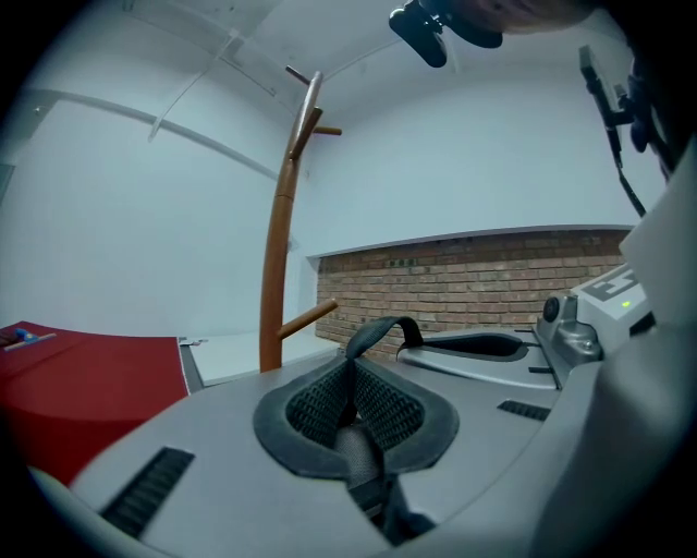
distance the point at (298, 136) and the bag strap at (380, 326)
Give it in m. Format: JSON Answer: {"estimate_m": 0.32}
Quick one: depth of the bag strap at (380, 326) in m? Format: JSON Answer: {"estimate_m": 0.11}
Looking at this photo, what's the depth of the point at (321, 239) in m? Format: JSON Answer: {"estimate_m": 1.36}
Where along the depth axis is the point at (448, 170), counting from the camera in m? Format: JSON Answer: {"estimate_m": 0.81}
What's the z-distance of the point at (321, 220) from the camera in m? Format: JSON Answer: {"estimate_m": 1.39}
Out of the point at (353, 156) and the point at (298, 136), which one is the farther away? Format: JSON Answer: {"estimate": "point at (353, 156)"}
